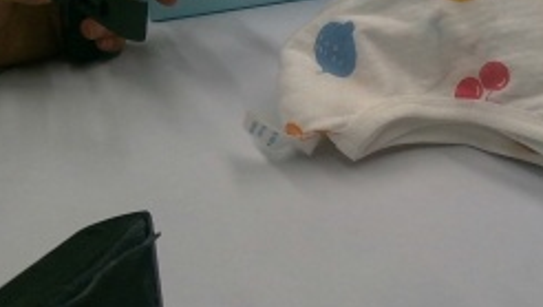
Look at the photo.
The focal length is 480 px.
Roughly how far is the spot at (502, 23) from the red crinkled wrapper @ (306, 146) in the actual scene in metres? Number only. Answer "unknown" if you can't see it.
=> unknown
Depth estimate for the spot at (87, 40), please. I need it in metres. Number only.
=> 0.349
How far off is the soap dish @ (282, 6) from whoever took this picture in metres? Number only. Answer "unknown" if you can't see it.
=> unknown
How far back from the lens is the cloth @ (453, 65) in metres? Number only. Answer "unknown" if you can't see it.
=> 0.228
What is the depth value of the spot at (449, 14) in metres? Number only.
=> 0.224
